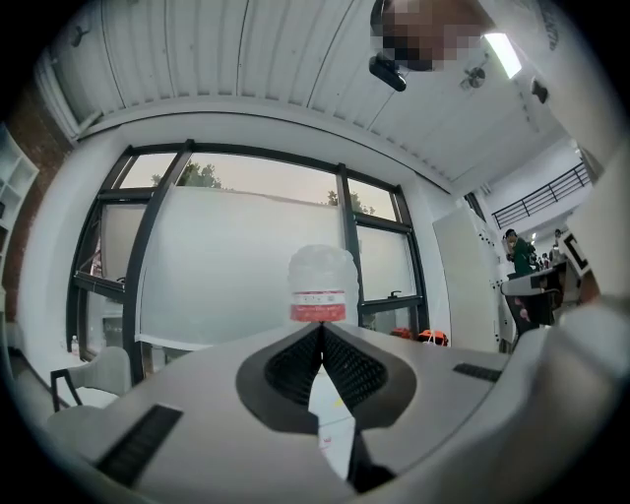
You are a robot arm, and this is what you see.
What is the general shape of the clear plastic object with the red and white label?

It is roughly cylindrical.

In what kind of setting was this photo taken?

An indoor room with large windows

Are the camera and the point at (x=269, y=183) separated by more than 64 centimetres?

Yep.

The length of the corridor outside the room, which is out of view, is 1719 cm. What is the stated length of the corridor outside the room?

1719 cm

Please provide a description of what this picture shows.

A fisheye view from a gripper shows its dark jaws in front of a clear plastic bottle with a red and white label, with large dark-framed windows, a chair and a person in green in the background.

